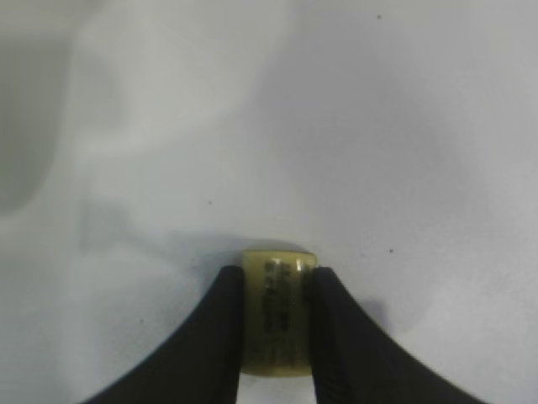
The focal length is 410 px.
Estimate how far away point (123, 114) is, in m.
0.127
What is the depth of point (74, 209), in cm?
12.6
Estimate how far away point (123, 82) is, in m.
0.127
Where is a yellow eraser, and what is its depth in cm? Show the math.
Pixel: (277, 275)
Opposite edges: (279, 251), (279, 376)
Apparent span = 376 - 251 = 125 px
Real span ≈ 3.2 cm
Depth = focal length × real span / apparent span = 410 × 3.2 / 125 = 10.5 cm
